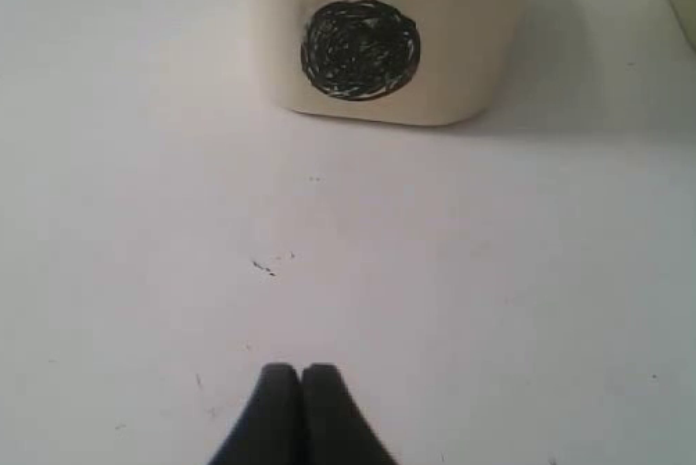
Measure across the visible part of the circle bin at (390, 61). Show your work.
Actual span ≈ 15.0 cm
Edge pixels: (248, 27), (515, 27)
Span in pixels = 515 − 248 = 267 px
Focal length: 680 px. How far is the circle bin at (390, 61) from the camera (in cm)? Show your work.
Depth = focal length × actual span ÷ span in pixels = 680 × 15.0 ÷ 267 = 38.2 cm
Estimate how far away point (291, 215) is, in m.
0.363
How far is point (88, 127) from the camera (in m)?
0.424
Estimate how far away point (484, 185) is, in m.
0.385
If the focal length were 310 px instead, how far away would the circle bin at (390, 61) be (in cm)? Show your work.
Depth = focal length × actual span ÷ span in pixels = 310 × 15.0 ÷ 267 = 17.4 cm
